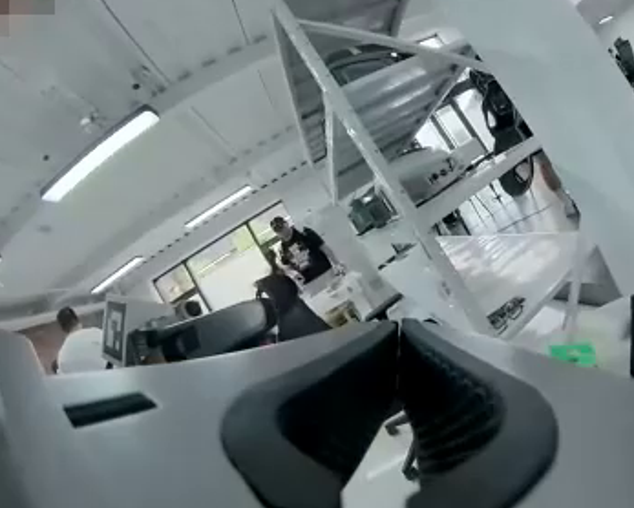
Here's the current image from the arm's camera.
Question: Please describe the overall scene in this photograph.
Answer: The photograph shows a bright workspace seen at a tilt, with long ceiling lights and windows in the background. A person in a black T-shirt and a cap stands near the middle, while another person in a white top is visible at the left. A metal frame with shelves holding various equipment stands on the right, and black gripper fingers extend across the foreground.

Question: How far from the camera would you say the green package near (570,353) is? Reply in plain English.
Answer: Close to 0.27 meters.

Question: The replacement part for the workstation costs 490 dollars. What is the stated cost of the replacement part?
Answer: The stated cost is 490 dollars.

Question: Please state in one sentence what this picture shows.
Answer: The picture shows a tilted view of a bright indoor workspace, with a dark two-fingered gripper in the foreground and people, desks and a metal shelving frame beyond it.

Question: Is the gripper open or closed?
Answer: The gripper appears to be closed, as its fingertips are together.

